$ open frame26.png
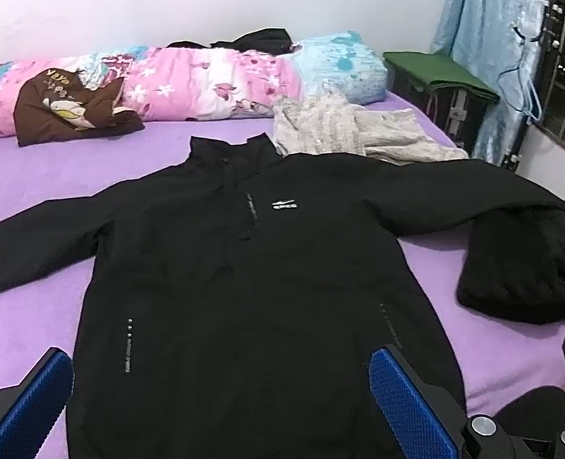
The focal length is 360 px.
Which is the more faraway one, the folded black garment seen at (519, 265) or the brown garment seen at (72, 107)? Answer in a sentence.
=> The brown garment is farther.
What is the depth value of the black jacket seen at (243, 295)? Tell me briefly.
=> Looks like 0.567 m.
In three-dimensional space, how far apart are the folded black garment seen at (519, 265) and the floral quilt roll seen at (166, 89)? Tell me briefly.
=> Close to 1.088 m.
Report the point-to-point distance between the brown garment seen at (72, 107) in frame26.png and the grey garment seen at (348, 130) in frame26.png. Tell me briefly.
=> Approximately 0.830 m.
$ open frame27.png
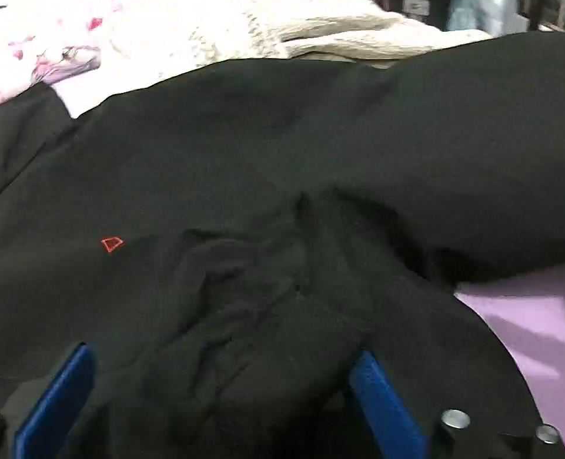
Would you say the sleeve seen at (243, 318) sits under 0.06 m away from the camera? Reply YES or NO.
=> NO
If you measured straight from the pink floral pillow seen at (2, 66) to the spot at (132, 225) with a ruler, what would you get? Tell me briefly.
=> Somewhere around 0.562 m.
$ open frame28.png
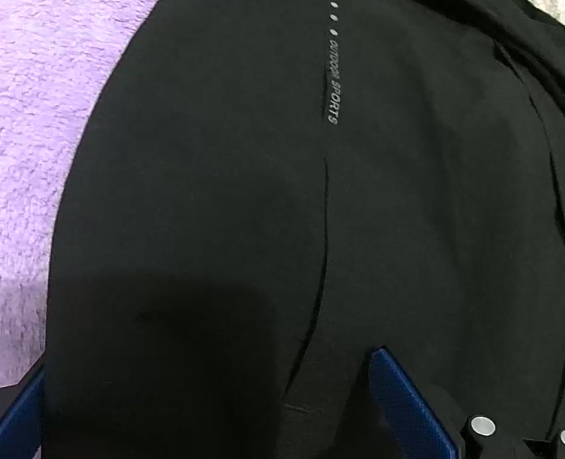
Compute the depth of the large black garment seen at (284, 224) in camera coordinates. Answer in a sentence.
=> I'd say 0.126 m.
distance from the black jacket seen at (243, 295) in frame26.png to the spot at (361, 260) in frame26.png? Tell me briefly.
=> 0.225 m
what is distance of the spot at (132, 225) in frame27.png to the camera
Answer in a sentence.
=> The depth is 0.205 m.
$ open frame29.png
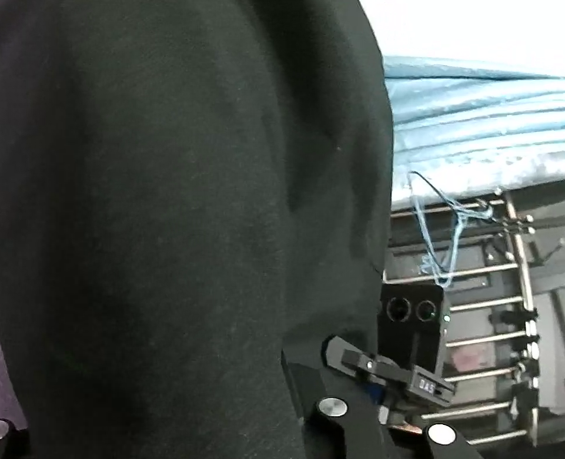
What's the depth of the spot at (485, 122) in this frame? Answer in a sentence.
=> It's roughly 1.154 m from the lens.
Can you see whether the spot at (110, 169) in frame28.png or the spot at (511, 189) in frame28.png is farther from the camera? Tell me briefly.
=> The spot at (511, 189) in frame28.png.
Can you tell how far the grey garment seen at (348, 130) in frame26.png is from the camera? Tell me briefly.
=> Looks like 0.877 m.
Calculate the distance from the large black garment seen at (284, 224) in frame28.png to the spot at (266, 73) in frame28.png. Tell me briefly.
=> Close to 0.069 m.
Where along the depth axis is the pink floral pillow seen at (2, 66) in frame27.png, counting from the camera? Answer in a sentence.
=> The camera is 0.461 m from the pink floral pillow seen at (2, 66) in frame27.png.
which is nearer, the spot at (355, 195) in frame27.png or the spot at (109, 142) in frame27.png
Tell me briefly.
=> the spot at (355, 195) in frame27.png
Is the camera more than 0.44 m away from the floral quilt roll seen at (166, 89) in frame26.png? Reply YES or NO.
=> YES
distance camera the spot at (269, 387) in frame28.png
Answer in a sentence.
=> That's 0.108 m.
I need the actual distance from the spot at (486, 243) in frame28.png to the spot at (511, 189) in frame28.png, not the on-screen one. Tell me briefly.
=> Roughly 0.041 m in a straight line.
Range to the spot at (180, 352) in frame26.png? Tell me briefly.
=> Around 0.479 m.
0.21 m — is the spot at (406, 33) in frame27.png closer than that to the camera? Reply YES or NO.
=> NO
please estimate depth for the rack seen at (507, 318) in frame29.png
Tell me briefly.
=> About 1.188 m.
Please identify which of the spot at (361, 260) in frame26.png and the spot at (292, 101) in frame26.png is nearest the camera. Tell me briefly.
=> The spot at (361, 260) in frame26.png, it seems.
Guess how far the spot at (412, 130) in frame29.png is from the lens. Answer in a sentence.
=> It's roughly 1.228 m from the lens.
